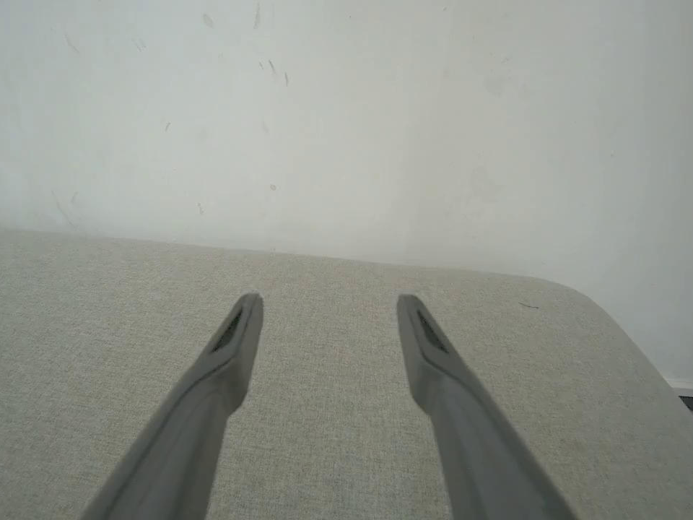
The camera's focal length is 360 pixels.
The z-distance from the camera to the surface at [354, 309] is 35.6 cm.
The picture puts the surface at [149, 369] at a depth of 26.4 cm.
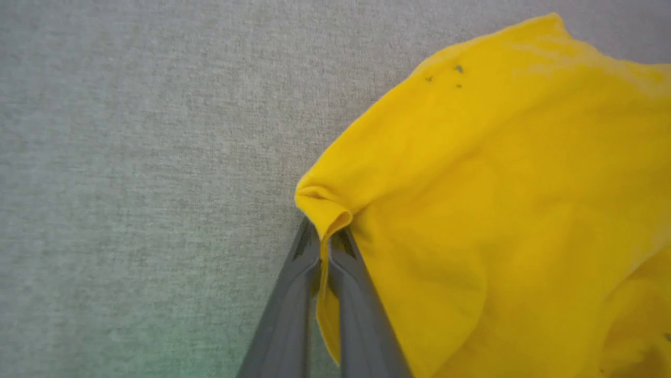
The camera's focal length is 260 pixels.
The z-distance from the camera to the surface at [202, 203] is 8.7 cm.
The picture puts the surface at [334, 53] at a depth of 11.7 cm.
